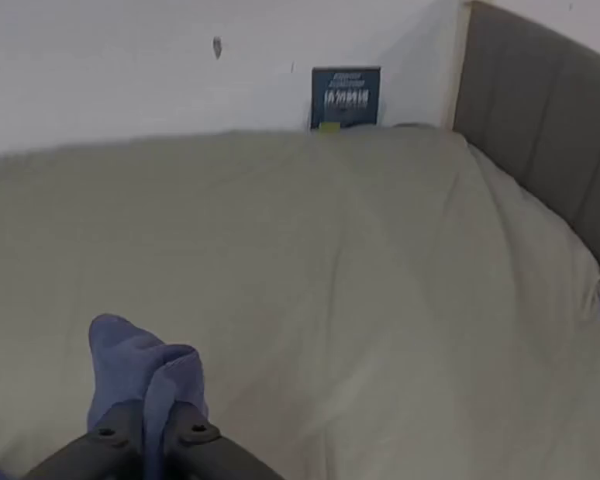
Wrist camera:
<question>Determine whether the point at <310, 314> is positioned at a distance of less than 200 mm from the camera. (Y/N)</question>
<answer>N</answer>
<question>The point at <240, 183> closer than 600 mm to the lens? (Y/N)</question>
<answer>N</answer>
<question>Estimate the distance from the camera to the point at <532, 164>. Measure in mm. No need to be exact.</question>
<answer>781 mm</answer>
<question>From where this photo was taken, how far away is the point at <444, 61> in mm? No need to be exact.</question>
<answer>1076 mm</answer>
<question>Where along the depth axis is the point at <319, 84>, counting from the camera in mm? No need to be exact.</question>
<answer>1052 mm</answer>
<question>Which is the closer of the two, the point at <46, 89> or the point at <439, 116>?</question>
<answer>the point at <46, 89></answer>
